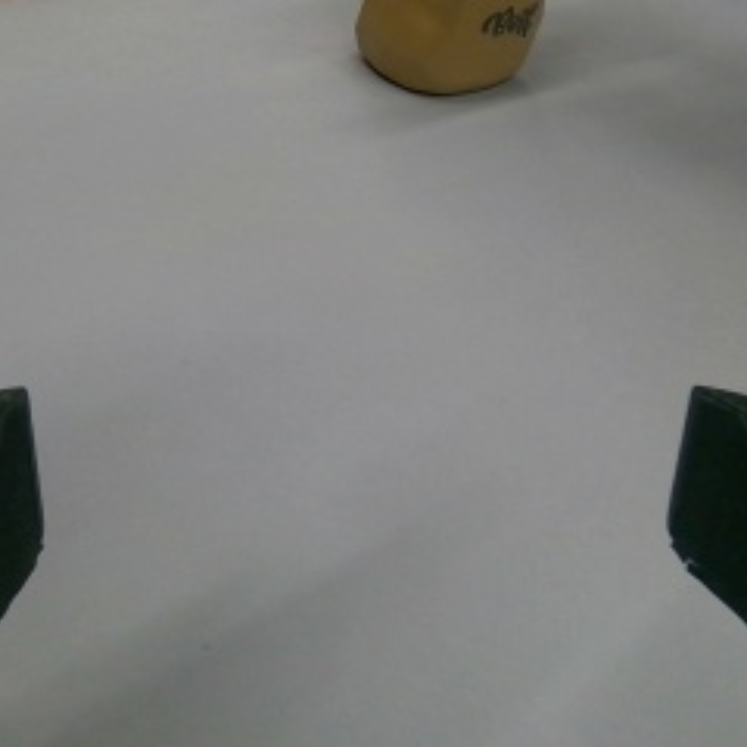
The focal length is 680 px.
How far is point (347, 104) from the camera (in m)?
0.295
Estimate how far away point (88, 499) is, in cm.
14.8
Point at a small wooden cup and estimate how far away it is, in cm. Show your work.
Position in the image: (449, 38)
Endpoints: (359, 48), (530, 48)
Span in the image = 530 - 359 = 171 px
Actual span ~ 7.9 cm
Distance from the camera = focal length * actual span / span in the image = 680 * 7.9 / 171 = 31.4 cm
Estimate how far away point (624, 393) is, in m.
0.188
